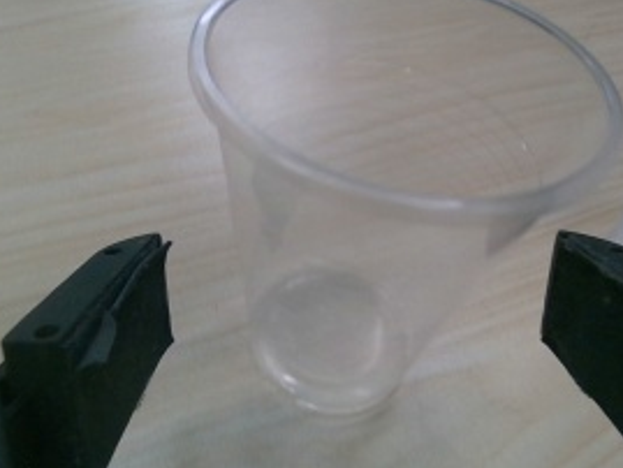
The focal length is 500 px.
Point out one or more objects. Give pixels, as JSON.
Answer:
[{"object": "single clear cup", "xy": [401, 184]}]

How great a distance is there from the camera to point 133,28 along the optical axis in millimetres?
252

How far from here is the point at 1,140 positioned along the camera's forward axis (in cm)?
19.2

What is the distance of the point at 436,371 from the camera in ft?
0.50

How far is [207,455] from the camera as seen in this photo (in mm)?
129

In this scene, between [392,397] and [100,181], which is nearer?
[392,397]

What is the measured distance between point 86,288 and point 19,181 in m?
0.13

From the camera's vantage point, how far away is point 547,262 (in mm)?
184

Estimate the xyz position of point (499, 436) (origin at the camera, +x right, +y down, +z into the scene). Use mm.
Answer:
(53, 57, 141)

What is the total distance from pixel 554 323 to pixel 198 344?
0.318 feet

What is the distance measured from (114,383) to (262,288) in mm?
85

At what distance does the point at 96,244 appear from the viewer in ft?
0.55

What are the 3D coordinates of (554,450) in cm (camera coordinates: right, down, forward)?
(6.8, 6.0, 14.0)

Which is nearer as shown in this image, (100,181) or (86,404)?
(86,404)

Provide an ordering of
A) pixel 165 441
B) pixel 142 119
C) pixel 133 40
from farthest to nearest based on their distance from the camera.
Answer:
pixel 133 40 > pixel 142 119 > pixel 165 441

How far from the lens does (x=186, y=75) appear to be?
0.23m

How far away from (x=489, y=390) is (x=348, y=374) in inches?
1.67

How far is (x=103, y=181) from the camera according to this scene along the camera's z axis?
18.4 centimetres
